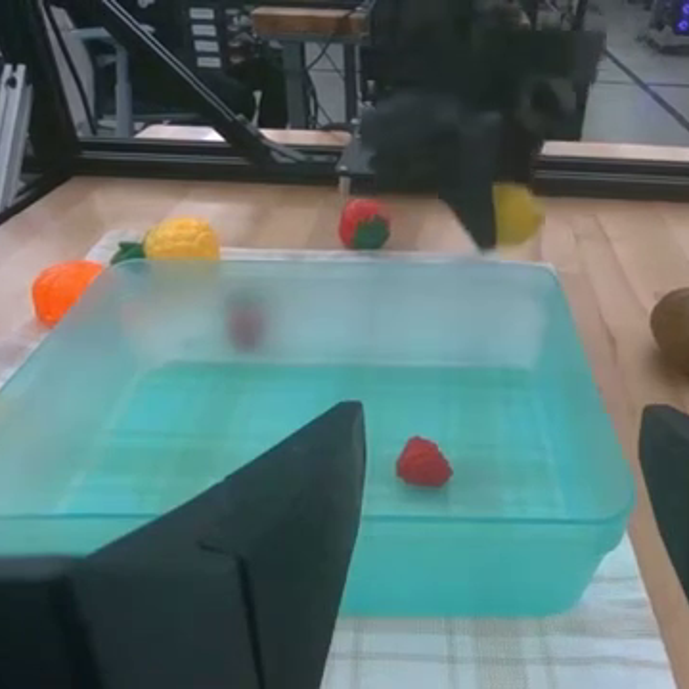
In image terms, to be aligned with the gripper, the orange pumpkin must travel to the right.
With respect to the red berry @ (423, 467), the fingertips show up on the right side of the frame.
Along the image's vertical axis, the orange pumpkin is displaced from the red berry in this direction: up.
